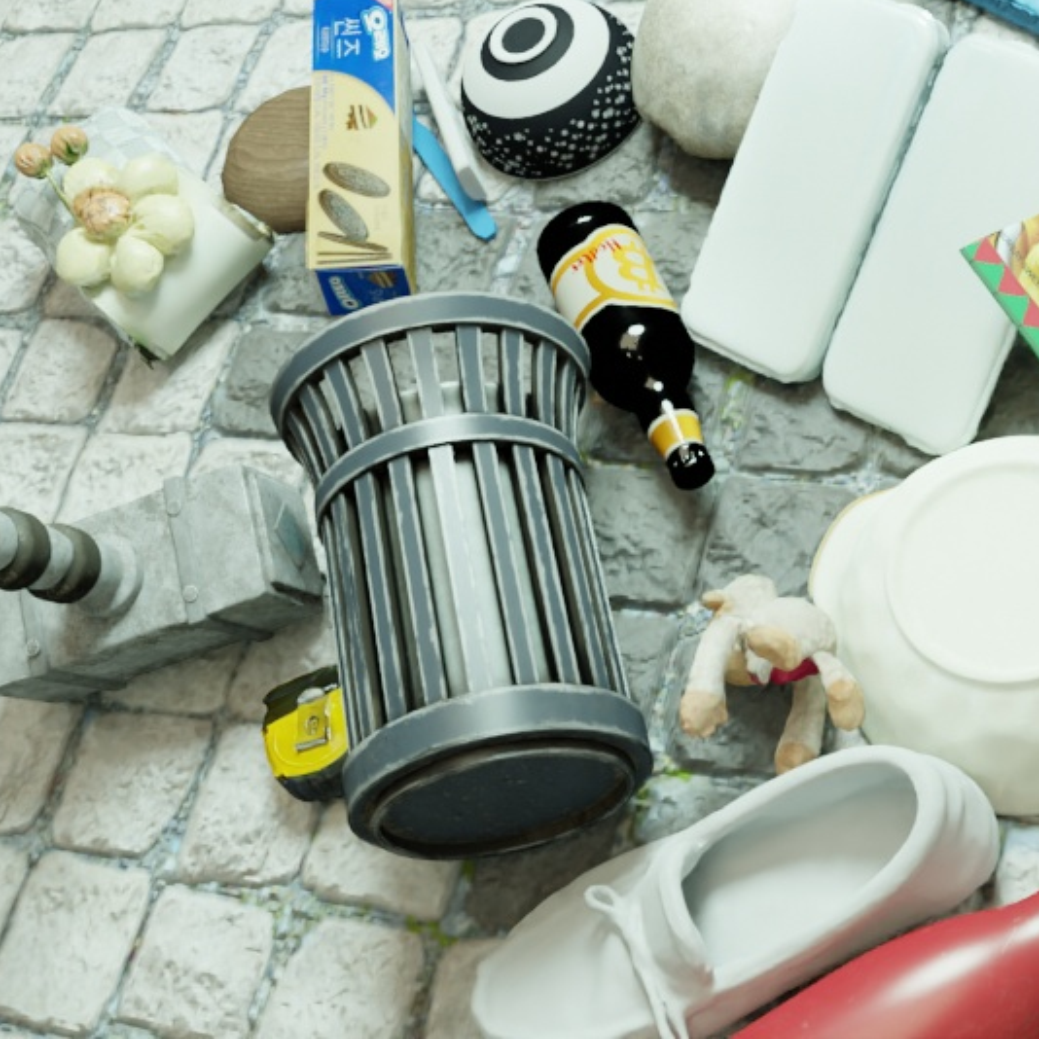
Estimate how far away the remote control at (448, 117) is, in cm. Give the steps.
Edges: (407, 32), (484, 203)
Real span across the view ~ 11.7 cm
Span in pixels = sqrt((484 - 407)**2 + (203 - 32)**2) = 188 px
Focal length ~ 1790 px
Distance = focal length * real span / span in pixels = 1790 * 11.7 / 188 = 111.4 cm
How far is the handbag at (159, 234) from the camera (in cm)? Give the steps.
Edges: (18, 146), (205, 320)
Real span across the view ~ 15.9 cm
Span in pixels = sqrt((205 - 18)**2 + (320 - 146)**2) = 255 px
Distance = focal length * real span / span in pixels = 1790 * 15.9 / 255 = 111.6 cm
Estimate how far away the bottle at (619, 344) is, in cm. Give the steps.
Edges: (571, 207), (700, 489)
Real span across the view ~ 16.6 cm
Span in pixels = sqrt((700 - 571)**2 + (489 - 207)**2) = 310 px
Distance = focal length * real span / span in pixels = 1790 * 16.6 / 310 = 95.9 cm
